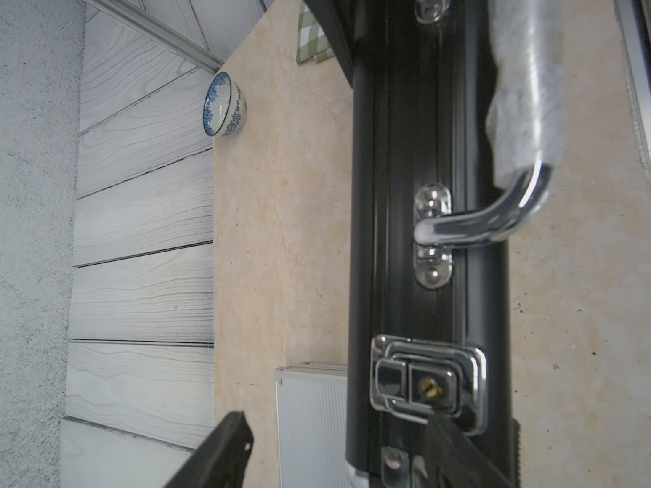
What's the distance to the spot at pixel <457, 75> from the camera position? 10.2 cm
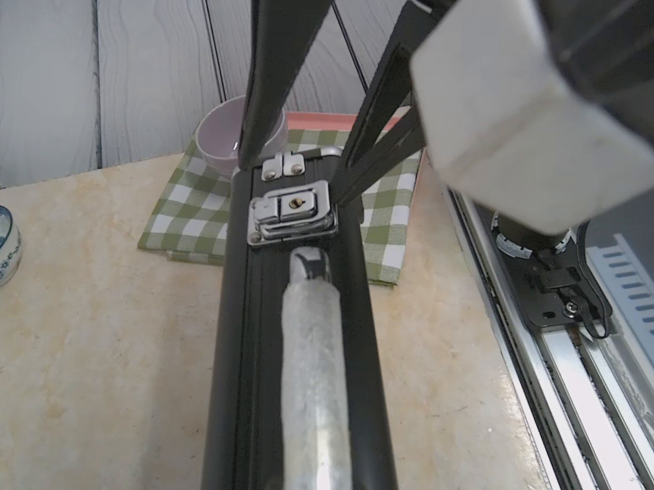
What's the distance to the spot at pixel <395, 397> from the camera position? 34.0 cm
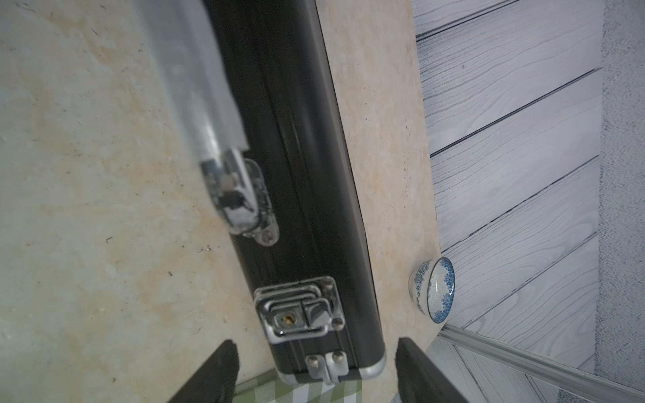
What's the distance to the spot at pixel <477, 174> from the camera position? 46.8 cm
